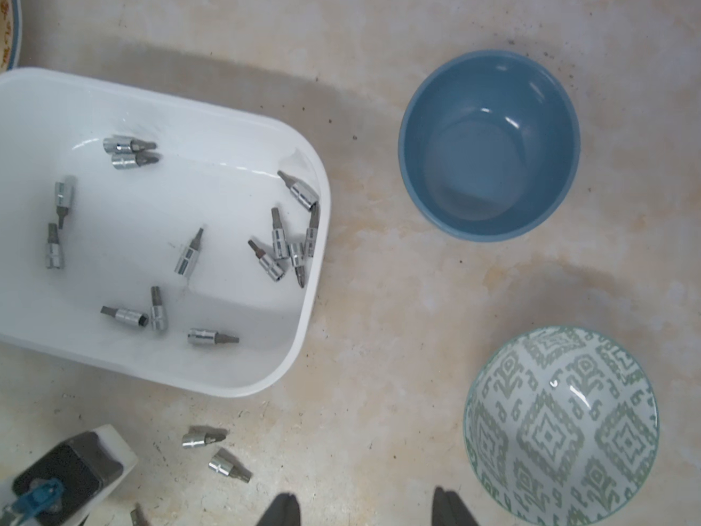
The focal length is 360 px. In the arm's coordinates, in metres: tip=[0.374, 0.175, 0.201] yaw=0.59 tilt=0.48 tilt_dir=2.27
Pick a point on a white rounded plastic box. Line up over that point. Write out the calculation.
White rounded plastic box: at (6, 120)
Going straight down, the gripper lands at: (382, 361)
Offset right in the picture ~ -0.248 m
Offset up in the picture ~ 0.156 m
Picture right, in the arm's axes = (cos(yaw), sin(yaw)) = (cos(0.59), sin(0.59)) = (0.831, 0.556)
Picture up, in the arm's axes = (-sin(yaw), cos(yaw)) = (-0.556, 0.831)
Move = offset right * picture right + offset up * picture up = -0.248 * (0.831, 0.556) + 0.156 * (-0.556, 0.831) = (-0.293, -0.008) m
Target = tip + move = (0.374, 0.175) + (-0.293, -0.008) = (0.081, 0.167) m
Distance to move = sqrt((-0.293)**2 + (-0.008)**2) = 0.293 m
Already lined up (within 0.02 m)? 0.293 >= 0.02, so no
